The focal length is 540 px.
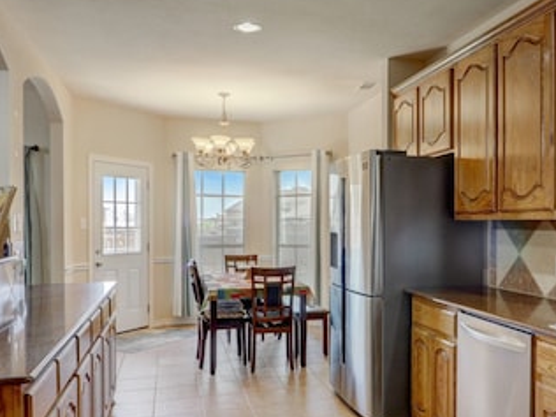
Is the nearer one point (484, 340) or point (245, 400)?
point (484, 340)

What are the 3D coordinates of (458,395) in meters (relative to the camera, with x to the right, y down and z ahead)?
(0.97, 1.00, 2.75)

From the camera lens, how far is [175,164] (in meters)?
7.17

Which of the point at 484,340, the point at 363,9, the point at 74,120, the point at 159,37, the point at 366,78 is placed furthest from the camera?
the point at 74,120

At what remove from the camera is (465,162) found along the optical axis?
3.27 meters

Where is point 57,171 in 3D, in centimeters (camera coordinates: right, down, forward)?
(-211, -34, 553)

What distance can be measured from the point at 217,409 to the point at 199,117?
14.1 feet

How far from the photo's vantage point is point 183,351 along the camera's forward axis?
5610mm

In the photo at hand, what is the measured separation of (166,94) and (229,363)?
290 cm

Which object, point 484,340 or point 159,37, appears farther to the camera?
point 159,37

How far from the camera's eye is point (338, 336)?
3.88 meters

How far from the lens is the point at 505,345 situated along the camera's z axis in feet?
7.65

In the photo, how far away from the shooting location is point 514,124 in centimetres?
277

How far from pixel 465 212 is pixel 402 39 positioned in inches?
59.1

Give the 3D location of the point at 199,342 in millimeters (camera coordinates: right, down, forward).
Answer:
(-694, 1220, 4939)

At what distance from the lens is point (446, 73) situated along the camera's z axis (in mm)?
3456

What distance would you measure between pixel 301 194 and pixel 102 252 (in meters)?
2.52

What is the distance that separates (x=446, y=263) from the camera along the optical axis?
3.51 m

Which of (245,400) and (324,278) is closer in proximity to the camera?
(245,400)

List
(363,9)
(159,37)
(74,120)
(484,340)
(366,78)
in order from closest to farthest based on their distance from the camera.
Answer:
(484,340) < (363,9) < (159,37) < (366,78) < (74,120)

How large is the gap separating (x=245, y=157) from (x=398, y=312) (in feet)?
10.9

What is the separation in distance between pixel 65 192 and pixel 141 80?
4.42 feet

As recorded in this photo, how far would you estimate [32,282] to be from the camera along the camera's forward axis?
565cm
